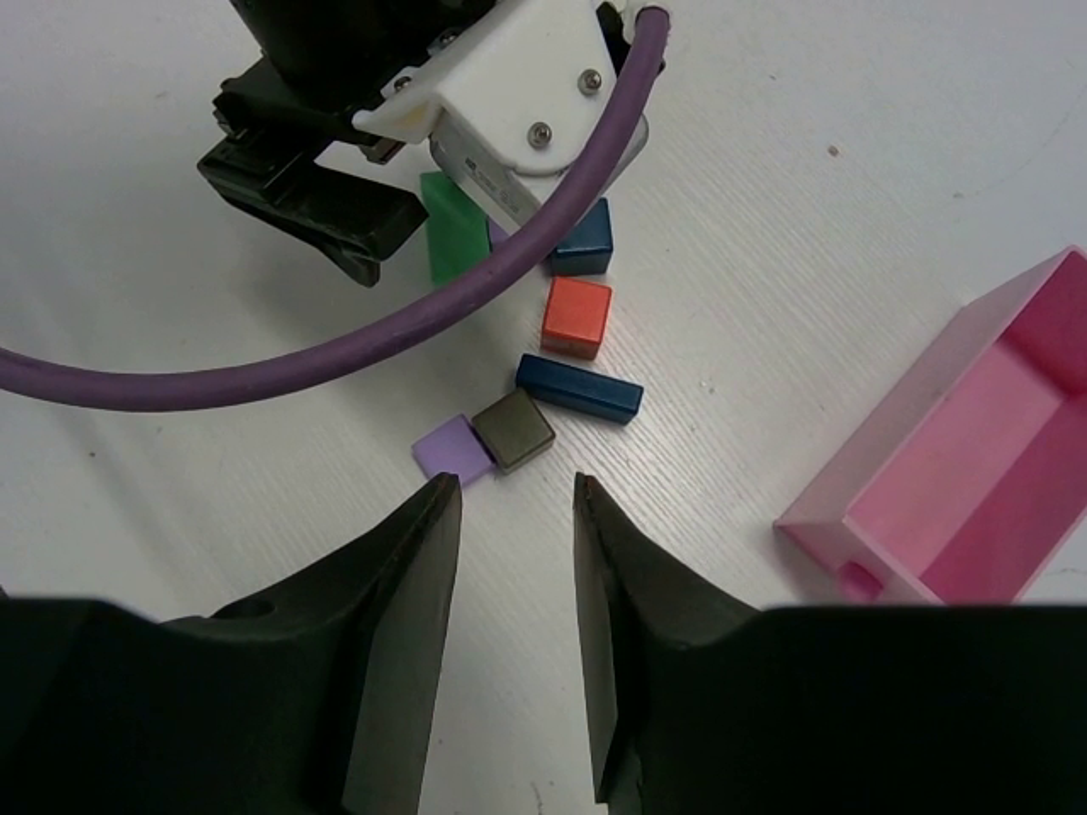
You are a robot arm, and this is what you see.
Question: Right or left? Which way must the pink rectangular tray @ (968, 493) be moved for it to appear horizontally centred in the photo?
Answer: Left

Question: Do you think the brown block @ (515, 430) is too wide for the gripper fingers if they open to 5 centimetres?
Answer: Nope

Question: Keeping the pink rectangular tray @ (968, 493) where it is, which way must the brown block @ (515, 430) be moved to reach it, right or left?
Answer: Right

